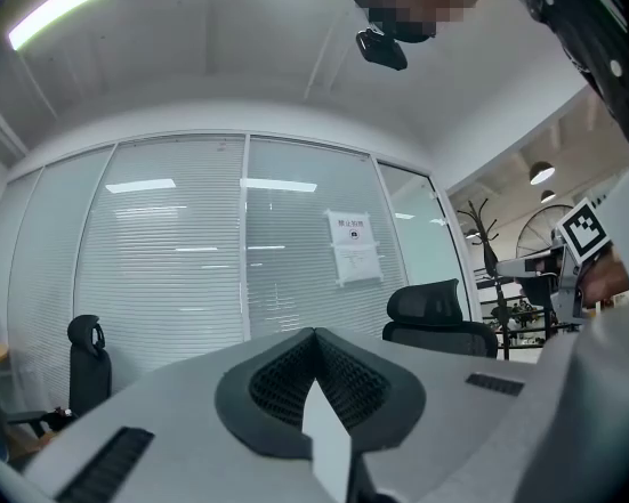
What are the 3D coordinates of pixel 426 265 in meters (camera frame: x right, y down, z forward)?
(0.939, 0.122, 1.305)

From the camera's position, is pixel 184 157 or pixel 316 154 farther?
pixel 316 154

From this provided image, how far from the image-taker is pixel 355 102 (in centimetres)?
164.5

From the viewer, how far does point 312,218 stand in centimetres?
103.1

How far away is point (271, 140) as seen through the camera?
111.5 centimetres

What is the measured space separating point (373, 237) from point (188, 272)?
43.94 inches

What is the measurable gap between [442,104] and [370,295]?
2614 mm

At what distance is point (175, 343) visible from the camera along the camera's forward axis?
62.0 cm

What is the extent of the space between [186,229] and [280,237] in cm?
50.5

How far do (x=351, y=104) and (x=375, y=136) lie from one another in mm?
542

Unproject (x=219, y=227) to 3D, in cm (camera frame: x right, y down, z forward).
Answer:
(-50.0, -12.4, 83.7)

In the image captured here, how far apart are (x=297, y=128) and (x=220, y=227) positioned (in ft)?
3.414

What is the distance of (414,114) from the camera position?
181.2 cm

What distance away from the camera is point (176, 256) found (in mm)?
728

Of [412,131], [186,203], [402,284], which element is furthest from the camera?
[412,131]

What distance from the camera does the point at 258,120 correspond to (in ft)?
3.714

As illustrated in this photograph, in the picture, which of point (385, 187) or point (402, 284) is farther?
point (385, 187)

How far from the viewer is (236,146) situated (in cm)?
100.8

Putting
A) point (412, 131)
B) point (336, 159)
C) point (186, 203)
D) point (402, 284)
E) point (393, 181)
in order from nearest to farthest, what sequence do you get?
point (186, 203), point (402, 284), point (336, 159), point (393, 181), point (412, 131)

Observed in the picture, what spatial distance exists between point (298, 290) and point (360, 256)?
1.450ft

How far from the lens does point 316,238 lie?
1001 mm

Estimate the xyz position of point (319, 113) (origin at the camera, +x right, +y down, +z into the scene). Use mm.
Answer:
(46, -1340, 1390)
